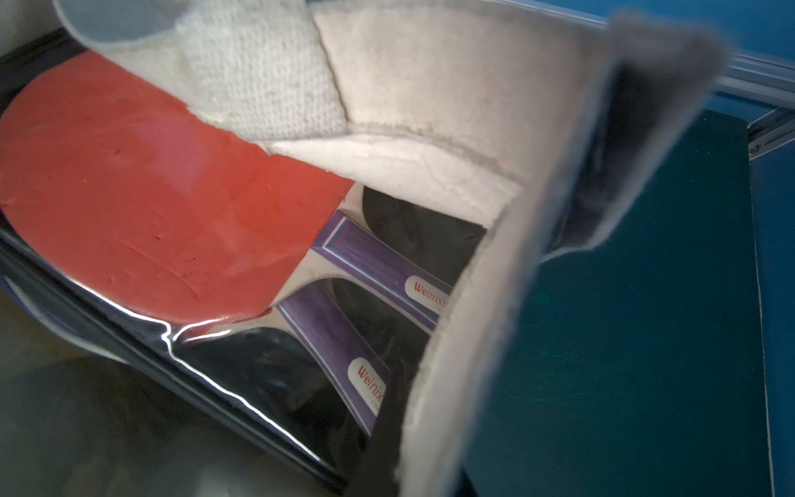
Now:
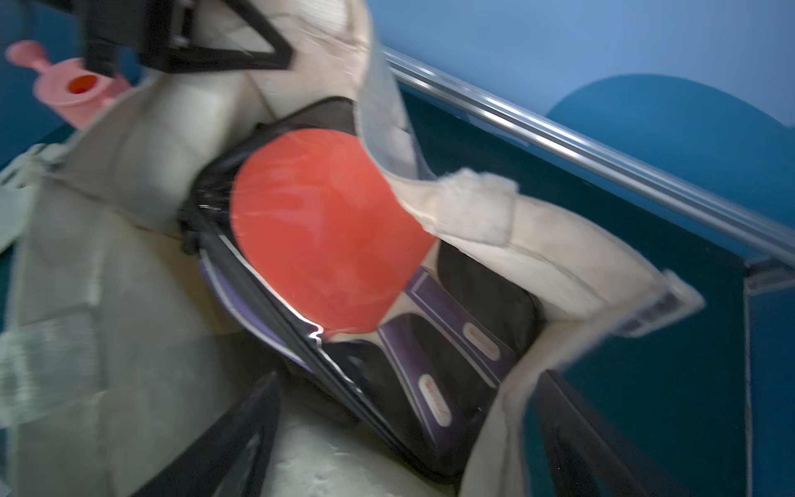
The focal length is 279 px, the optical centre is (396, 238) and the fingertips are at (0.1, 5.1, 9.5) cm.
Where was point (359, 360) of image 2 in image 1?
[258, 360]
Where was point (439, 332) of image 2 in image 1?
[375, 296]
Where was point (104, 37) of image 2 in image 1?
out of view
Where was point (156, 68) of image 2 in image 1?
out of view
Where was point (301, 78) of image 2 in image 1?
out of view
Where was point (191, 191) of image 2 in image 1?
out of view
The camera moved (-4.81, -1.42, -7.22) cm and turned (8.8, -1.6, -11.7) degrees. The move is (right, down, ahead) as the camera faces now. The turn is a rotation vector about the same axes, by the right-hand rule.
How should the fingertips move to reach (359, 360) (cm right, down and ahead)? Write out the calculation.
In image 1: (258, 360)
Lens distortion: small
Without the rotation = (258, 360) rotated by (-8.8, 1.6, 11.7) degrees = (230, 380)
Parallax in x = 230 - 359 = -129 px
Pixels from centre = 230 - 396 = -166 px
Depth = (focal length * move right - pixels from centre * move ahead) / parallax = (279 * (-4.81) - (-166) * (-7.22)) / (-129) = (-1341.99 - 1198.52) / (-129) = -2540.51 / (-129) = 19.7 cm
Right of the camera ~ -2.6 cm
Down from the camera ~ 8.1 cm
Offset = (right, down, depth) - fingertips = (-2.6, 8.1, 19.7) - (0.1, 5.1, 9.5) = (-2.7, 3.0, 10.2) cm
If I closed now, would that point be between the fingertips? no
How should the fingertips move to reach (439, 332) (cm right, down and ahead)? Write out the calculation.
In image 1: (375, 296)
Lens distortion: small
Without the rotation = (375, 296) rotated by (-8.8, 1.6, 11.7) degrees = (366, 337)
Parallax in x = 366 - 439 = -73 px
Pixels from centre = 366 - 396 = -30 px
Depth = (focal length * move right - pixels from centre * move ahead) / parallax = (279 * (-4.81) - (-30) * (-7.22)) / (-73) = (-1341.99 - 216.6) / (-73) = -1558.59 / (-73) = 21.4 cm
Right of the camera ~ 3.3 cm
Down from the camera ~ 6.7 cm
Offset = (right, down, depth) - fingertips = (3.3, 6.7, 21.4) - (0.1, 5.1, 9.5) = (3.2, 1.6, 11.9) cm
If I closed now, would that point be between the fingertips? no
